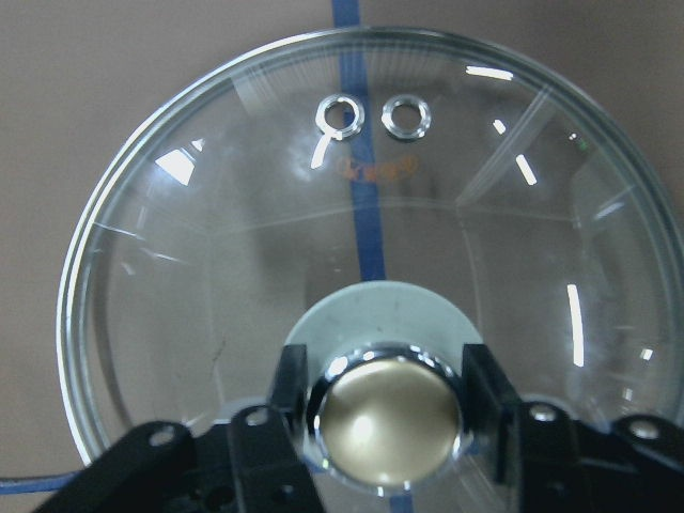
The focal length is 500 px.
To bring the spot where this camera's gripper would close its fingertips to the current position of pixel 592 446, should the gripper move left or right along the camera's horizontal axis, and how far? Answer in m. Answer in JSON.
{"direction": "right", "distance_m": 0.040}

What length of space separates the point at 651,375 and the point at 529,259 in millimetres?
75

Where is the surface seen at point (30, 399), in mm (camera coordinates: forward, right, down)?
(219, -141, 64)

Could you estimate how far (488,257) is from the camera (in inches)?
8.07

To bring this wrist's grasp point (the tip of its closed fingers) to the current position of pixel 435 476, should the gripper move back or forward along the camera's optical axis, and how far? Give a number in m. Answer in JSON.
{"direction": "back", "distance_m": 0.020}

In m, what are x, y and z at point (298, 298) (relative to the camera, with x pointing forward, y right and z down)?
(0.209, -0.022, 0.019)

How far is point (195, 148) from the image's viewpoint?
7.80 inches

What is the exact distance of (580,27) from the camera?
0.621ft

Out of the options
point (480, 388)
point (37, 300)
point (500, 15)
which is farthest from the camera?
point (37, 300)

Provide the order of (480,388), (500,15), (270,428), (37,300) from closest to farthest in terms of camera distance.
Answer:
(270,428) < (480,388) < (500,15) < (37,300)

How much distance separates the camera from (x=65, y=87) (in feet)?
0.643

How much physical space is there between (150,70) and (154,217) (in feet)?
0.189

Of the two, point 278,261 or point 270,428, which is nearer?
point 270,428

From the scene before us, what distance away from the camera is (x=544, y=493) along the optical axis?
7.9cm

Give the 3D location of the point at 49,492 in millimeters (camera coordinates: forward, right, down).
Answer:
(226, -137, 108)

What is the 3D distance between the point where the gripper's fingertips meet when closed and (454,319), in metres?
0.029

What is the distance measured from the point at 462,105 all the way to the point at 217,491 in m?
0.158

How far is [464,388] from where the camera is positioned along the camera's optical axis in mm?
144

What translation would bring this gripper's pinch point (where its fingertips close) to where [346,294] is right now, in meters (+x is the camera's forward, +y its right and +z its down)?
(0.006, -0.013, -0.025)

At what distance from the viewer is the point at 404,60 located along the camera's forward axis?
0.629ft

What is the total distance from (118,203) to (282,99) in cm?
7.9

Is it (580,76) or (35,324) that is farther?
(35,324)

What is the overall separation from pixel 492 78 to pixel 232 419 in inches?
6.11

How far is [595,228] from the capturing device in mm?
202

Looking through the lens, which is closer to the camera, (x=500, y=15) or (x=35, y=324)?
(x=500, y=15)

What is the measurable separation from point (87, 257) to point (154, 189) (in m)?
0.040

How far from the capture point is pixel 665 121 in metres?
0.195
